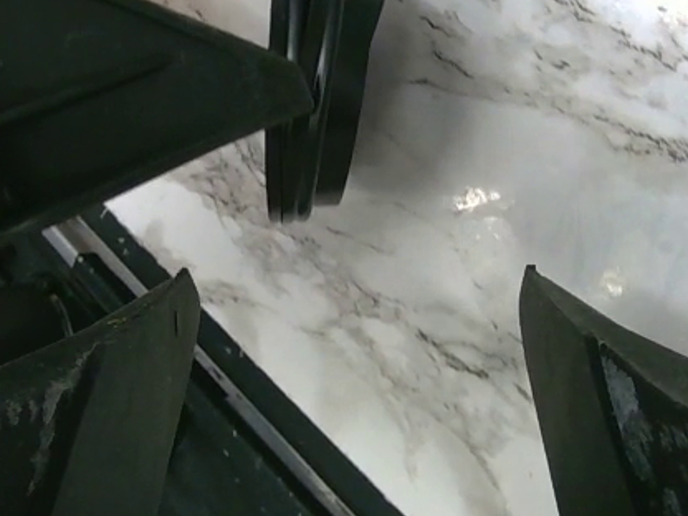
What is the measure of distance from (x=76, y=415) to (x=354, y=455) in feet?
0.624

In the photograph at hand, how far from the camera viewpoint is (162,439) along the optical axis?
0.131m

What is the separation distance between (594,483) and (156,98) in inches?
4.73

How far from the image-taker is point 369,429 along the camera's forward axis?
0.266 meters

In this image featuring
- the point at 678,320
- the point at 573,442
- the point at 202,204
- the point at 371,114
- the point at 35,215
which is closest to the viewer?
the point at 573,442

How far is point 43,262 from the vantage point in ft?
1.209

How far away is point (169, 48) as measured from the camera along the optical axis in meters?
0.149

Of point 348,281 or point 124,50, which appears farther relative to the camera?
point 348,281

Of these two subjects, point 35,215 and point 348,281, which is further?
point 348,281

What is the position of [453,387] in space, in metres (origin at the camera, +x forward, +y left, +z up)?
(0.241, -0.041, -0.047)

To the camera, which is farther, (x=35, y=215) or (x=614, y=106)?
(x=614, y=106)

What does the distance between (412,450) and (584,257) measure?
10.3cm

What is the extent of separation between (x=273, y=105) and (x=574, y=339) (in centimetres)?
9.3

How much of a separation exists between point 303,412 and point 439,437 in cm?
6.6

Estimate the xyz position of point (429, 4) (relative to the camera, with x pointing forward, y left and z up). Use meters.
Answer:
(0.223, -0.030, 0.090)

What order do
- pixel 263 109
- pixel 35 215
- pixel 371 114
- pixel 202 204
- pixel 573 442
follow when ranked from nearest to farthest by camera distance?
pixel 573 442
pixel 35 215
pixel 263 109
pixel 371 114
pixel 202 204

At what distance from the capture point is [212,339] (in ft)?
1.020

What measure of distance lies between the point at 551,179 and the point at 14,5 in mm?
157

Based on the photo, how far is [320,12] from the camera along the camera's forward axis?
0.565 feet

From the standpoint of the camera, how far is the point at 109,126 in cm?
14.8

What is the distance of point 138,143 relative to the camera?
0.152m

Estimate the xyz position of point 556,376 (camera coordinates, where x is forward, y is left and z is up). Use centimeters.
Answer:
(11.9, -3.9, -2.2)

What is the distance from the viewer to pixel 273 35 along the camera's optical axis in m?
0.177
